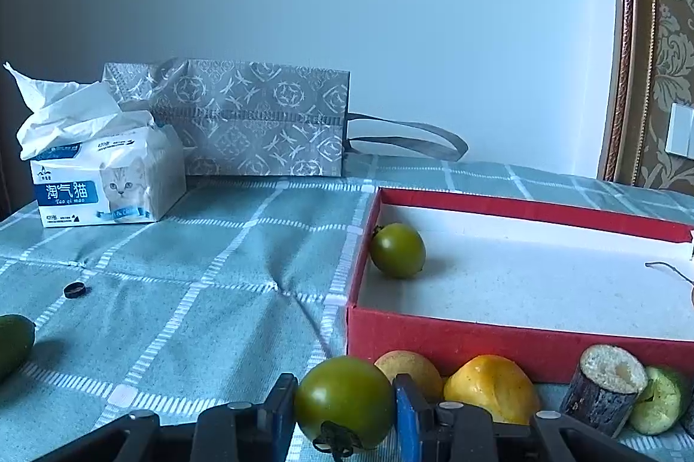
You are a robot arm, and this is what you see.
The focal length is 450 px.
- If the camera moved only as far as the green tomato located at <343, 401> is away, would it still fall short of the tissue pack?
- Yes
- If the photo is rotated 180 degrees, on which side of the tissue pack does the green tomato located at <343, 401> appear, left or right?
- Left
- A robot ignoring depth compares the image sizes of the green tomato located at <343, 401> and the tissue pack. Would it overestimate or underestimate the true size of the green tomato located at <343, 401> relative to the tissue pack?
- Overestimate
- Should I advise someone starting from the tissue pack to search to the left in the image for the green tomato located at <343, 401>?
- No
- If you crop this photo from the bottom edge upward, is the tissue pack the last of the two to be cut away, compared with the green tomato located at <343, 401>?
- Yes
